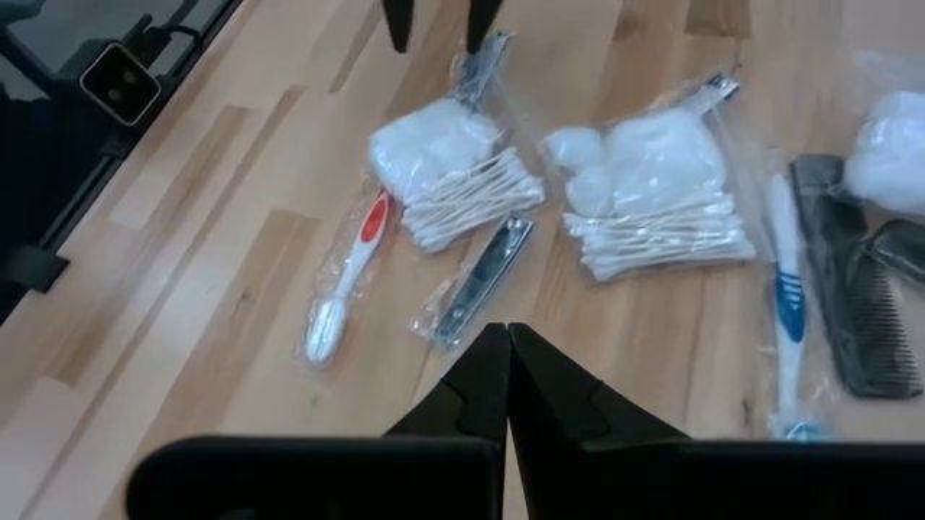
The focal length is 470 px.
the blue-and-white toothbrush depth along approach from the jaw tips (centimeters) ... 6.4
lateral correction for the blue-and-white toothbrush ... right
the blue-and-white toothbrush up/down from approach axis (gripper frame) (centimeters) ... 7.9 down
